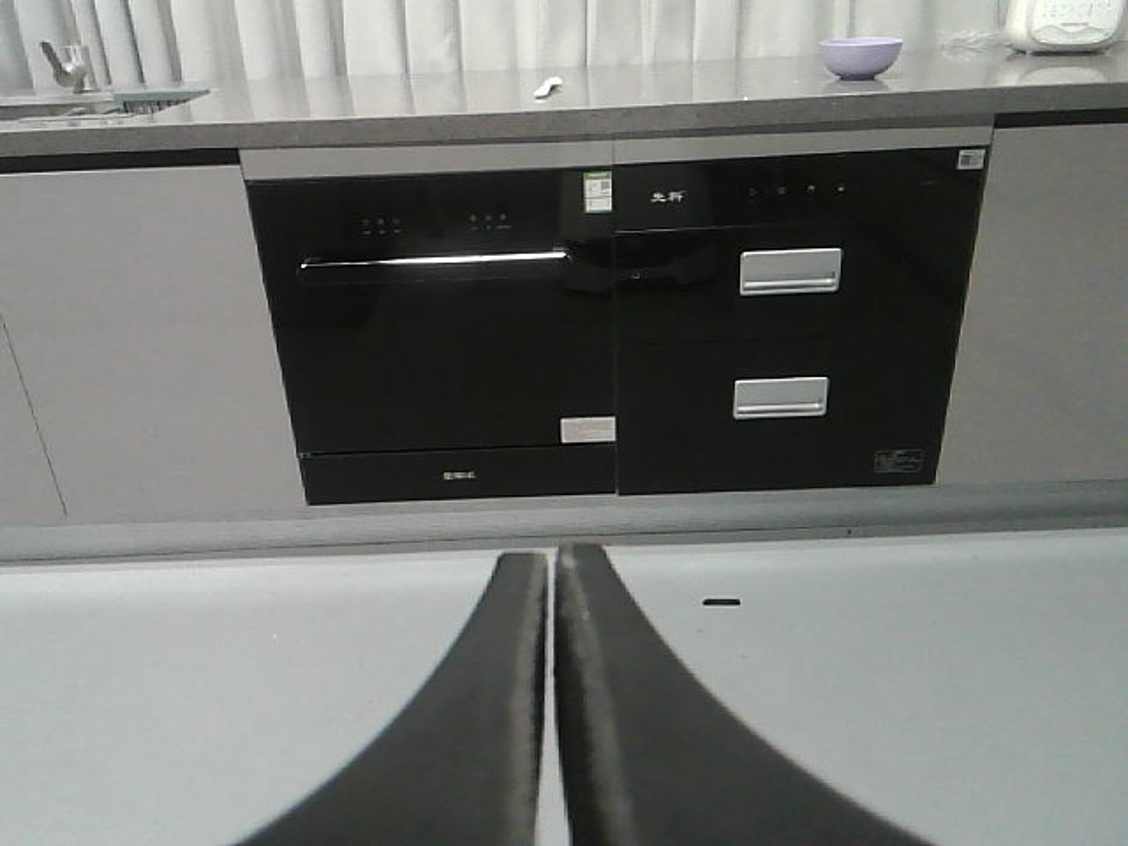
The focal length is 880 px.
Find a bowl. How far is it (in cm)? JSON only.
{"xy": [848, 57], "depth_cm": 141.8}
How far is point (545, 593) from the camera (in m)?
0.10
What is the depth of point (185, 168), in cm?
136.7
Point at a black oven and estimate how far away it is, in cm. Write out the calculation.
Location: (441, 300)
Edges: (278, 342), (611, 328)
Apparent size = √((611 − 278)² + (342 − 328)²) = 333 px
Physical size ≈ 56.6 cm
Depth = focal length × physical size ÷ apparent size = 880 × 56.6 ÷ 333 = 149.6 cm
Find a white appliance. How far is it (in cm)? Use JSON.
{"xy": [1086, 34], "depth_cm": 160.3}
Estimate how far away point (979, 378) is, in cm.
152.3
